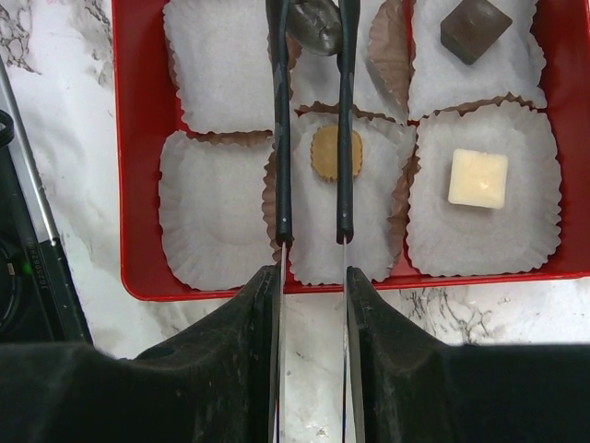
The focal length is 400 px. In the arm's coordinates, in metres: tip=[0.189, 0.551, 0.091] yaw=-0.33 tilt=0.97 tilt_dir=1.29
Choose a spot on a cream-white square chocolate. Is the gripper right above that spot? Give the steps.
Cream-white square chocolate: at (479, 170)
Where the gripper would land: (327, 271)
Error right in the image ≈ 0.077 m
Error up in the image ≈ 0.050 m
Image right, in the arm's axes = (cos(yaw), sin(yaw)) = (cos(-0.33), sin(-0.33)) = (0.946, -0.324)
Image up, in the arm's axes = (-sin(yaw), cos(yaw)) = (0.324, 0.946)
Move = error right × image right + error up × image up = 0.077 × (0.946, -0.324) + 0.050 × (0.324, 0.946) = (0.089, 0.022) m
Goal = tip + move = (0.189, 0.551) + (0.089, 0.022) = (0.278, 0.573) m
Distance to move = √(0.089² + 0.022²) = 0.092 m
Lined up (within 0.02 m)? 0.092 ≥ 0.02, so no
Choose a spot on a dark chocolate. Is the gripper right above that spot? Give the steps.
Dark chocolate: at (477, 22)
Where the gripper would land: (327, 271)
Error right in the image ≈ 0.078 m
Error up in the image ≈ 0.124 m
Image right, in the arm's axes = (cos(yaw), sin(yaw)) = (cos(-0.33), sin(-0.33)) = (0.946, -0.324)
Image up, in the arm's axes = (-sin(yaw), cos(yaw)) = (0.324, 0.946)
Move = error right × image right + error up × image up = 0.078 × (0.946, -0.324) + 0.124 × (0.324, 0.946) = (0.114, 0.092) m
Goal = tip + move = (0.189, 0.551) + (0.114, 0.092) = (0.303, 0.643) m
Distance to move = √(0.114² + 0.092²) = 0.146 m
Lined up (within 0.02 m)? 0.146 ≥ 0.02, so no
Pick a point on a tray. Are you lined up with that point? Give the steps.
Tray: at (148, 105)
Where the gripper would land: (327, 271)
Error right in the image ≈ -0.085 m
Error up in the image ≈ 0.081 m
Image right, in the arm's axes = (cos(yaw), sin(yaw)) = (cos(-0.33), sin(-0.33)) = (0.946, -0.324)
Image up, in the arm's axes = (-sin(yaw), cos(yaw)) = (0.324, 0.946)
Move = error right × image right + error up × image up = -0.085 × (0.946, -0.324) + 0.081 × (0.324, 0.946) = (-0.054, 0.104) m
Goal = tip + move = (0.189, 0.551) + (-0.054, 0.104) = (0.135, 0.655) m
Distance to move = √((-0.054)² + 0.104²) = 0.117 m
Lined up (within 0.02 m)? 0.117 ≥ 0.02, so no
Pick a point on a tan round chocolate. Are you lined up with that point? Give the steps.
Tan round chocolate: at (324, 137)
Where the gripper would land: (327, 271)
Error right in the image ≈ 0.000 m
Error up in the image ≈ 0.067 m
Image right, in the arm's axes = (cos(yaw), sin(yaw)) = (cos(-0.33), sin(-0.33)) = (0.946, -0.324)
Image up, in the arm's axes = (-sin(yaw), cos(yaw)) = (0.324, 0.946)
Move = error right × image right + error up × image up = 0.000 × (0.946, -0.324) + 0.067 × (0.324, 0.946) = (0.022, 0.063) m
Goal = tip + move = (0.189, 0.551) + (0.022, 0.063) = (0.211, 0.614) m
Distance to move = √(0.022² + 0.063²) = 0.067 m
Lined up (within 0.02 m)? 0.067 ≥ 0.02, so no
